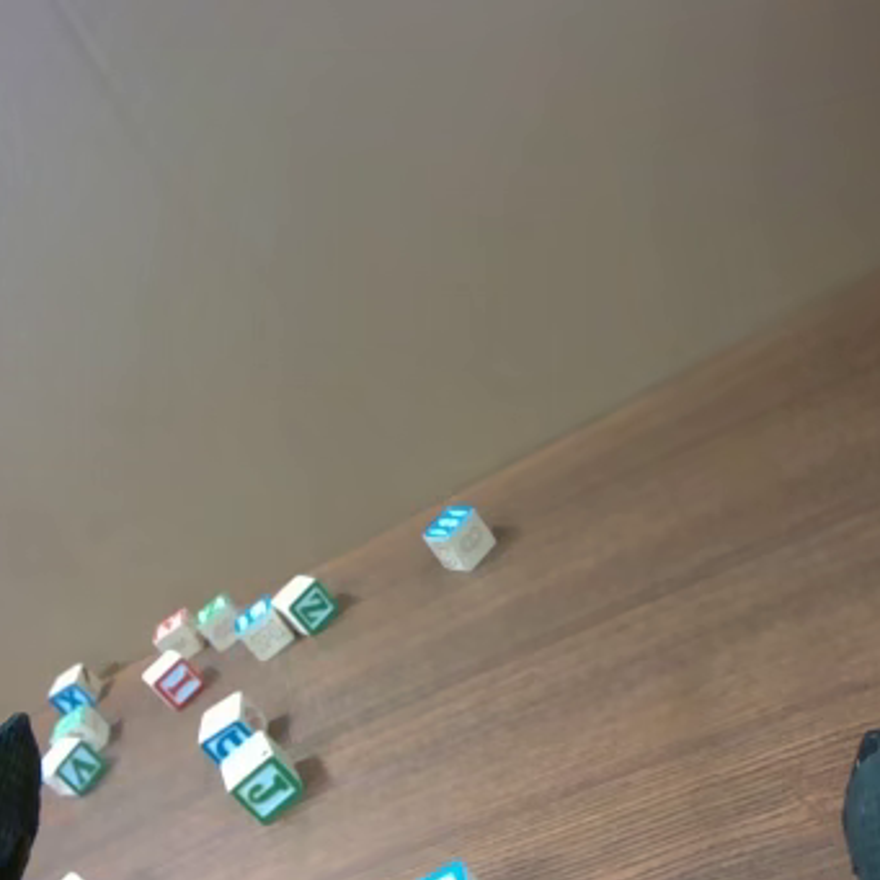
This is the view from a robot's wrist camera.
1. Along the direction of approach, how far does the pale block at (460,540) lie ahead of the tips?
39.7 centimetres
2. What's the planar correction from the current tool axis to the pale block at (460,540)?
Right: 0.8 centimetres and down: 19.9 centimetres
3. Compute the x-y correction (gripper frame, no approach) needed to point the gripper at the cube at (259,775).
Left: 9.9 centimetres and down: 26.1 centimetres
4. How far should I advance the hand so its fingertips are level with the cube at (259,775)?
25.8 centimetres
